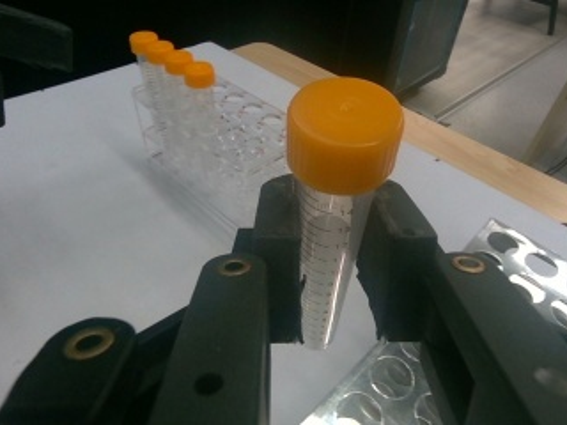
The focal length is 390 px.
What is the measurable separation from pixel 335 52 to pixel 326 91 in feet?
5.125

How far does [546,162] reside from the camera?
152.6 cm

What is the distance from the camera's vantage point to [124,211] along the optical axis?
1.105ft

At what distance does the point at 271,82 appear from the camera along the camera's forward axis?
51.6cm

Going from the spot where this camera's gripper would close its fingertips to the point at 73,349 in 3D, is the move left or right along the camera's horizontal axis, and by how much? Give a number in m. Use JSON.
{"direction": "left", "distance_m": 0.046}

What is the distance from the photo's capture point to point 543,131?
4.496 feet

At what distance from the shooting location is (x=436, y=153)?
0.447 m

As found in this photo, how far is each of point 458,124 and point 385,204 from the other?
189.8 centimetres

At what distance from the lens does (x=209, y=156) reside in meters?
0.296

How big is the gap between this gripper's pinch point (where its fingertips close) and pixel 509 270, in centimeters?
15.4

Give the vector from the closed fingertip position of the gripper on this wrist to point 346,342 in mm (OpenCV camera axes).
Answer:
(29, 79, 145)

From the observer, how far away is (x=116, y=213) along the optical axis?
0.335 m

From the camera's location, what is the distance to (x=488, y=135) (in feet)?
5.626

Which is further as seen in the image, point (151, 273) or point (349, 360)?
point (151, 273)

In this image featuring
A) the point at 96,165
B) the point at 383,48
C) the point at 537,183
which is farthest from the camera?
the point at 383,48

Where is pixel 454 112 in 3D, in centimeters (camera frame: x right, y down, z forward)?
(84.0, -49.1, 184.6)

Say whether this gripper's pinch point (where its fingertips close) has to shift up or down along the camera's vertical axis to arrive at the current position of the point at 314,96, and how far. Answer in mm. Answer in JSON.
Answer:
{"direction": "up", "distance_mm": 28}

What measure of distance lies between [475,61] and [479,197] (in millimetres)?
2354

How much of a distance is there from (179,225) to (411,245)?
27.5cm

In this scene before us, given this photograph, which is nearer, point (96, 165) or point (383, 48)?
point (96, 165)

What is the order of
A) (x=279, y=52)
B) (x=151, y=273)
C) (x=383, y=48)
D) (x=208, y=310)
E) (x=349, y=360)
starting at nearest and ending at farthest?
(x=208, y=310) → (x=349, y=360) → (x=151, y=273) → (x=279, y=52) → (x=383, y=48)

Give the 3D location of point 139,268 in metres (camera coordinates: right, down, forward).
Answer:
(-0.109, 0.042, 0.295)

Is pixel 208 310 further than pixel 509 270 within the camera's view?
No

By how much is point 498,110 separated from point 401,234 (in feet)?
7.064

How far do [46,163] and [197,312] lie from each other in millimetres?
386

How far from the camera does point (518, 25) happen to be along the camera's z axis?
282.2 cm

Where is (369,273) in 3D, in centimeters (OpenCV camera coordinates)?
(2.1, 1.5, 9.2)
